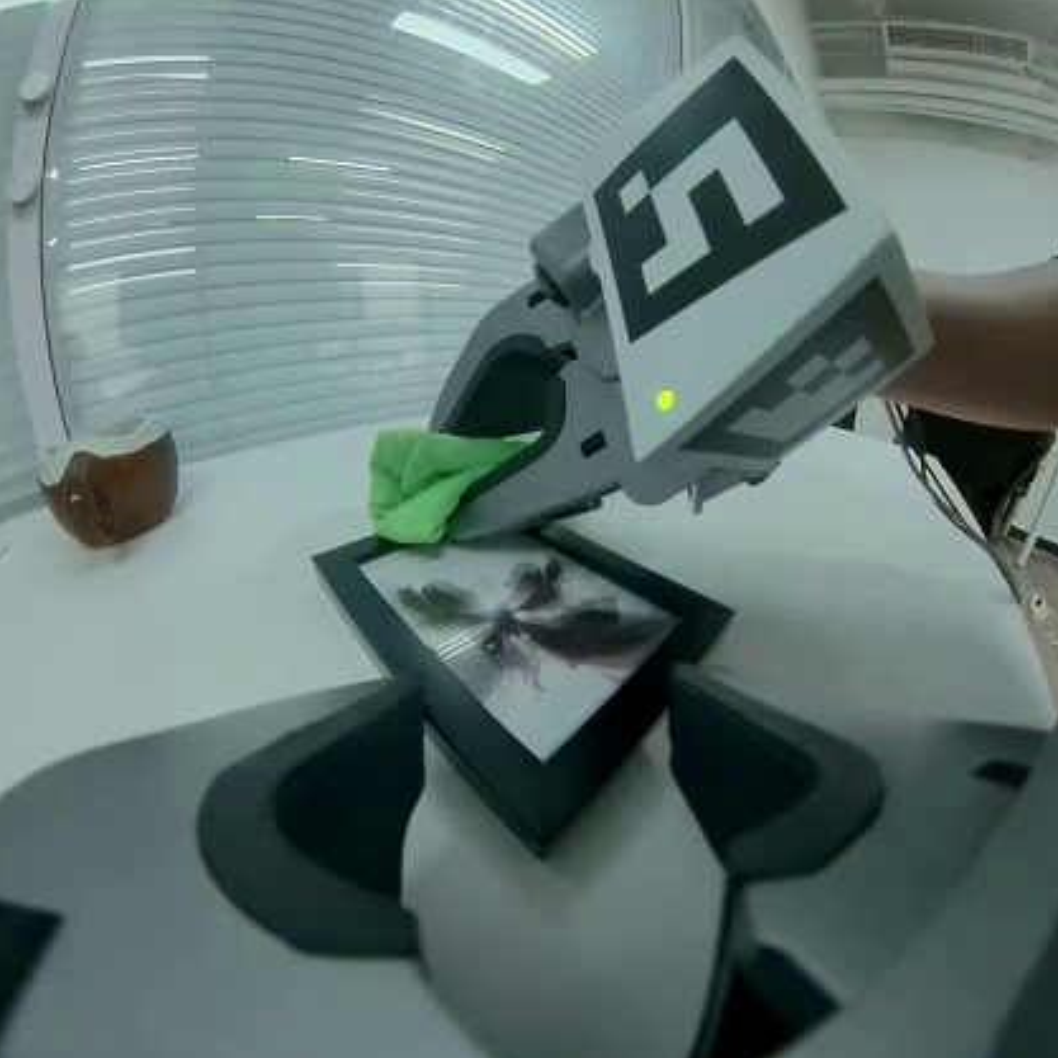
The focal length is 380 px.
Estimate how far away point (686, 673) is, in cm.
6.3
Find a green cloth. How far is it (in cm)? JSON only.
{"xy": [424, 475], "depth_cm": 16.3}
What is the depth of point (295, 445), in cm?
35.9
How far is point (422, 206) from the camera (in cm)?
40.7
